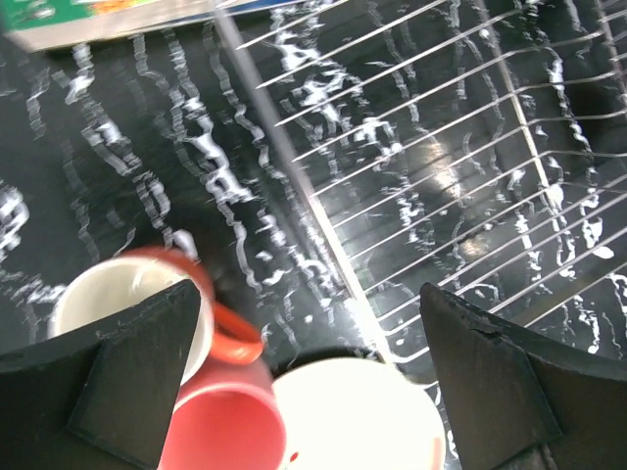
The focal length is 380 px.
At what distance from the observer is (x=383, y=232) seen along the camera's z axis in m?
0.34

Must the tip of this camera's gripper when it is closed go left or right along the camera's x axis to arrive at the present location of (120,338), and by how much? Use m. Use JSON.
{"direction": "left", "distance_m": 0.043}

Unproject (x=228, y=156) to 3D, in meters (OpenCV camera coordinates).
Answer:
(-0.069, -0.066, 0.307)

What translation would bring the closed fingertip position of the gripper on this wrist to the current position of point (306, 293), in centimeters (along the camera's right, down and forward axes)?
(-0.6, 2.8, 18.4)

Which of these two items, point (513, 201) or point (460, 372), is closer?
point (460, 372)

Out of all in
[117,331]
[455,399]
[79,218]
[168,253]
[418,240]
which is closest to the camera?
[117,331]

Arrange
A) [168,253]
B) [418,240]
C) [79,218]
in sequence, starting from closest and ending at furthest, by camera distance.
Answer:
[168,253], [79,218], [418,240]

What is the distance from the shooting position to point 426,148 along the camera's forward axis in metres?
0.34

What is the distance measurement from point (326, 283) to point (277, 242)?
0.185 feet

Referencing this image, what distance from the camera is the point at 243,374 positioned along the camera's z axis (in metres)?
0.23

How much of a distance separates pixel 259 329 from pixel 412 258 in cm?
15.1

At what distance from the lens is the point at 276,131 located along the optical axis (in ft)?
1.02

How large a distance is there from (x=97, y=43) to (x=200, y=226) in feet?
0.51

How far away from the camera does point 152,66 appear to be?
288mm

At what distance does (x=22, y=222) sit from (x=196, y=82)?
169mm

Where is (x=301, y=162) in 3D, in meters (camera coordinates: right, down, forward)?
(-0.011, -0.064, 0.319)

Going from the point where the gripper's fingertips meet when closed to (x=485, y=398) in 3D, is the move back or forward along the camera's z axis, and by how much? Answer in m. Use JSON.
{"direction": "back", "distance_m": 0.056}

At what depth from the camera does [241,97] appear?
0.30 metres

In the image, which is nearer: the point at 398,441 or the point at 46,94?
the point at 46,94

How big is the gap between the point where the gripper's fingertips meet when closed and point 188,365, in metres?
0.11

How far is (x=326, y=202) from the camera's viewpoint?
1.073ft

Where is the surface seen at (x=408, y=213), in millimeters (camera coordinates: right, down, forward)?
(83, -22, 343)

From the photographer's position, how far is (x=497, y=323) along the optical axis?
99 mm

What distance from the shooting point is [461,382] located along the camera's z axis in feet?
0.35

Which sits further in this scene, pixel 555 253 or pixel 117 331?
pixel 555 253

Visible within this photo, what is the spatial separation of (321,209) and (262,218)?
5.1 cm

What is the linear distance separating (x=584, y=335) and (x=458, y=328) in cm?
38.3
